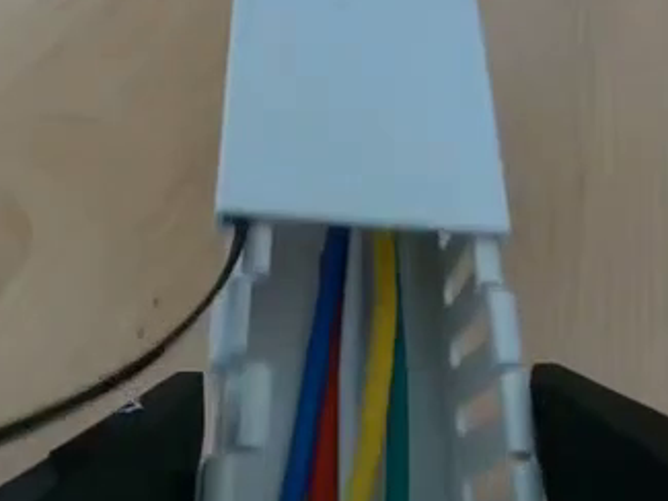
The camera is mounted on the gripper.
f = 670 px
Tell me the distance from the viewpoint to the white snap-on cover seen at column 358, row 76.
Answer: Somewhere near 116 mm.
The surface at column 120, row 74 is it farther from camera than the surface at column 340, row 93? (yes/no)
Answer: yes
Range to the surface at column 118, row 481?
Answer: Maybe 67 mm.
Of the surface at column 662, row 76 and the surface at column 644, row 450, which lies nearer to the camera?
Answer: the surface at column 644, row 450
